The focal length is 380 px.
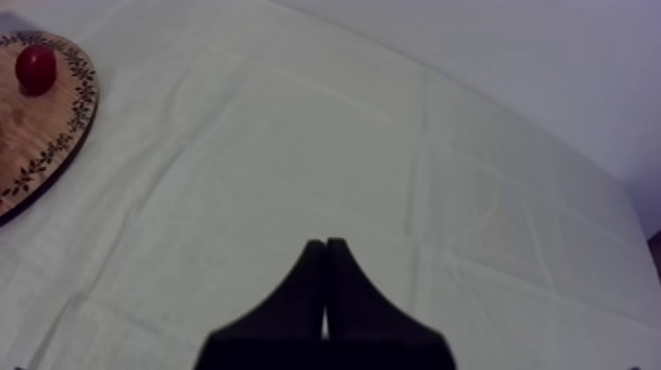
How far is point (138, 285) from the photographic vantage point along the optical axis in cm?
24.8

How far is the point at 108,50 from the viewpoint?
0.42m

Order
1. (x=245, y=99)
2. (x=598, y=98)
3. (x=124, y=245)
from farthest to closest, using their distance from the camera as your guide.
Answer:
(x=598, y=98)
(x=245, y=99)
(x=124, y=245)

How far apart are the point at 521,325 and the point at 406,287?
12.4 centimetres

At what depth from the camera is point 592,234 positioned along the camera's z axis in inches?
18.32

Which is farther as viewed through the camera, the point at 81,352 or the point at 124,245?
the point at 124,245

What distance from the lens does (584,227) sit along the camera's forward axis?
1.544 ft

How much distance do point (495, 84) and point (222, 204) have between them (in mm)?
490

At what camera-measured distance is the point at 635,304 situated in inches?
15.42

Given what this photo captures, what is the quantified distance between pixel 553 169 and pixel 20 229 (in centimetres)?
68.5

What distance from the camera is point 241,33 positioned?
51.0 centimetres

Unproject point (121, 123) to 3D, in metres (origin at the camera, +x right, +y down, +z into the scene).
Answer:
(-0.230, -0.066, 0.348)

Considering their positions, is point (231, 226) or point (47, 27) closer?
point (231, 226)

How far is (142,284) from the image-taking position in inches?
9.82

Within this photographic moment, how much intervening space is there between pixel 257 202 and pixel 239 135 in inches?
3.48

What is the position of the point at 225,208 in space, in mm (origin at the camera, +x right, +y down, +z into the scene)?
(-99, 19, 318)

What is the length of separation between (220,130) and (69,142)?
0.529ft

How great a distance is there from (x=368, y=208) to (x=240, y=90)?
0.21 m

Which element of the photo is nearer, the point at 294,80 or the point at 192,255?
the point at 192,255

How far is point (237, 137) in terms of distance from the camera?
0.38 m

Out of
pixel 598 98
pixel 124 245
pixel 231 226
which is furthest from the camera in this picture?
pixel 598 98

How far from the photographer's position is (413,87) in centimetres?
54.7

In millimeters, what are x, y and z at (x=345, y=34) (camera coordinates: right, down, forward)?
(7, -246, 587)
